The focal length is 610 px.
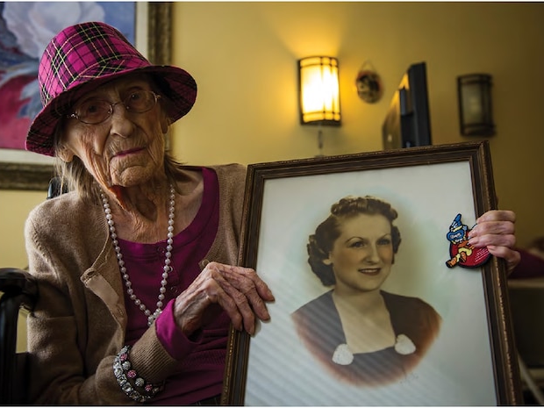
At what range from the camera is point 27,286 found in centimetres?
110

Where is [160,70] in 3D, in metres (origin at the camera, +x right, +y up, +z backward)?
(-0.23, 0.27, -1.25)

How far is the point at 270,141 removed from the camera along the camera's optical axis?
3233mm

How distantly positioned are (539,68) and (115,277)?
3333 millimetres

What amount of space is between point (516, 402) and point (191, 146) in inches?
97.3

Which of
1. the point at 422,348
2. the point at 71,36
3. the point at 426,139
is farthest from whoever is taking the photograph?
the point at 426,139

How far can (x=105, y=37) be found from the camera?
4.02 feet

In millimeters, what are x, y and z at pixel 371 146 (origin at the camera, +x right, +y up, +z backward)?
(545, 312, -3333)

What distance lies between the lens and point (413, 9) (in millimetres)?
3535

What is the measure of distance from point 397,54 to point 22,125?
2032 mm

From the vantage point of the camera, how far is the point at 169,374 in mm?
1041

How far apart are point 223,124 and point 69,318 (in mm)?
2065

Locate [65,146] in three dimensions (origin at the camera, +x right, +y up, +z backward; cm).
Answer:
(-43, 12, -129)

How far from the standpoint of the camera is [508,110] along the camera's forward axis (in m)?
3.68

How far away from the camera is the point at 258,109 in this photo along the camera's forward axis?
10.6 feet

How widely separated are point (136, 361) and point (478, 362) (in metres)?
0.56

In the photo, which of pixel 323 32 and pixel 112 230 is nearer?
pixel 112 230

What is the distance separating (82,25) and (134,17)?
6.10ft

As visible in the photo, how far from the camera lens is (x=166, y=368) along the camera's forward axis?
1019mm

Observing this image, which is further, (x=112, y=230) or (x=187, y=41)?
(x=187, y=41)

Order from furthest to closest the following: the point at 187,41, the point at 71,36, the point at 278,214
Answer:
the point at 187,41
the point at 71,36
the point at 278,214

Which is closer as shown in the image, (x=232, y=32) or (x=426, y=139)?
(x=426, y=139)

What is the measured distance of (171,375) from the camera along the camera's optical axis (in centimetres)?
113
